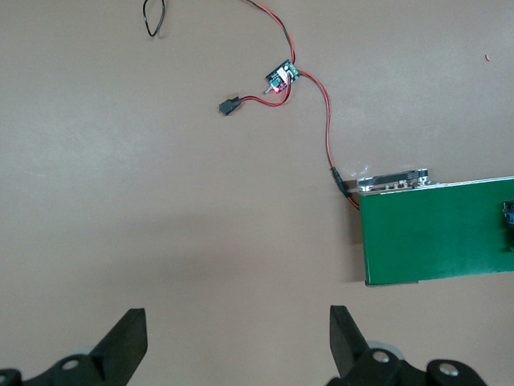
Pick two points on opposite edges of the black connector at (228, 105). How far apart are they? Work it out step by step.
True size ≈ 3.9 cm
Edge pixels: (221, 111), (238, 97)
Size in pixels = sqrt((238 - 221)^2 + (111 - 97)^2) = 22 px
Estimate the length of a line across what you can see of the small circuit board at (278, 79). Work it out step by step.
True size ≈ 6.4 cm
Edge pixels: (264, 91), (294, 67)
Size in pixels = sqrt((294 - 264)^2 + (91 - 67)^2) = 38 px
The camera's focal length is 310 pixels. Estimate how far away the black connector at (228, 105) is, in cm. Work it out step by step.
Depth = focal length * true size / size in pixels = 310 * 3.9 / 22 = 55.0 cm
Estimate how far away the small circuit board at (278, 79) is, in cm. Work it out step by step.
Depth = focal length * true size / size in pixels = 310 * 6.4 / 38 = 52.2 cm
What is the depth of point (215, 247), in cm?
58.6
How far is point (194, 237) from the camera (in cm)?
58.6
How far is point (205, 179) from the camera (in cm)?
57.0
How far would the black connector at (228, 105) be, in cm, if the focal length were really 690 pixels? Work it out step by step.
Depth = focal length * true size / size in pixels = 690 * 3.9 / 22 = 122.3 cm
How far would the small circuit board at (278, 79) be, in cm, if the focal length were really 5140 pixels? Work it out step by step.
Depth = focal length * true size / size in pixels = 5140 * 6.4 / 38 = 865.7 cm
